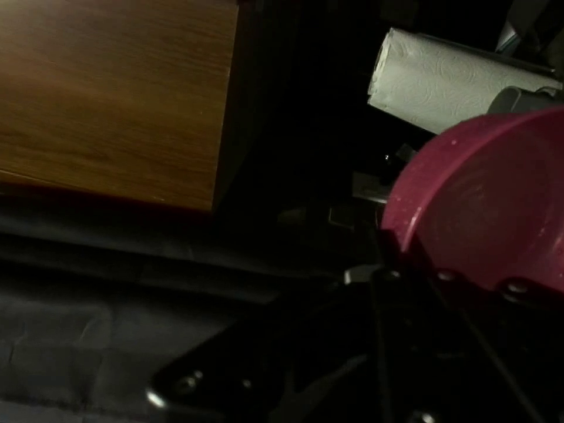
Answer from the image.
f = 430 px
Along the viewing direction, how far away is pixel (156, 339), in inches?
Somewhere near 19.5 inches.

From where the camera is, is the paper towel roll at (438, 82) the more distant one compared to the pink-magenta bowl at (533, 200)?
yes

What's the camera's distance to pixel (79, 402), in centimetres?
Looks like 47.0 centimetres.

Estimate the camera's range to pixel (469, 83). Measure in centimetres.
Roughly 65.0 centimetres.

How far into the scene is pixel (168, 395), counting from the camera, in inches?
It's about 3.3 inches away.

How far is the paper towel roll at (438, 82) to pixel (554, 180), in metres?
Just about 0.533 metres.

